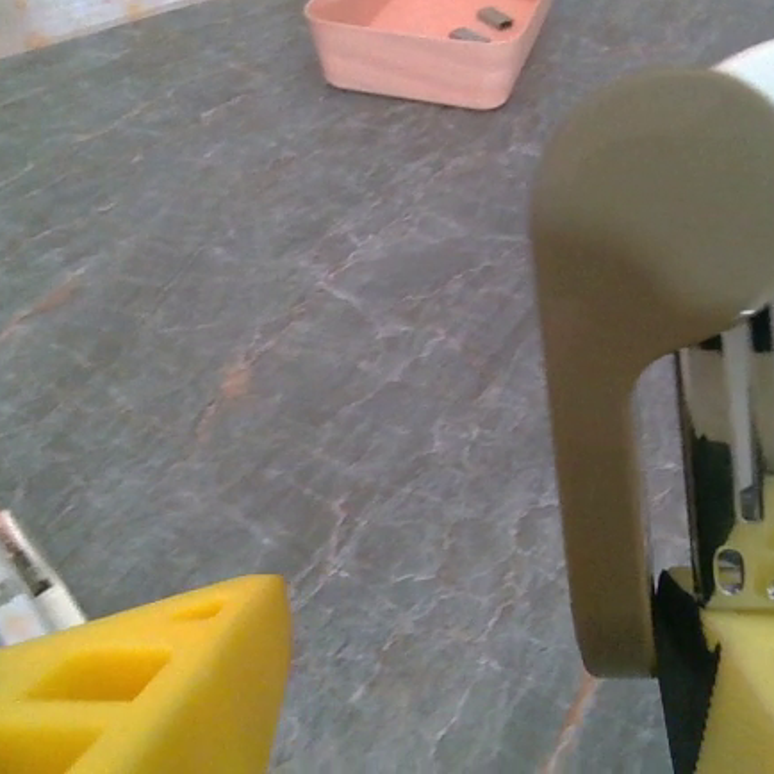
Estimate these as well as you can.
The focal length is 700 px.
Operator: lateral offset of the stapler at pixel (685,184) from the gripper fingers in millimetres?
Robot: right 19
Operator: Tell me whether the hand should shift up or down, as the wrist camera sees it, to point at the stapler at pixel (685,184).
Robot: up
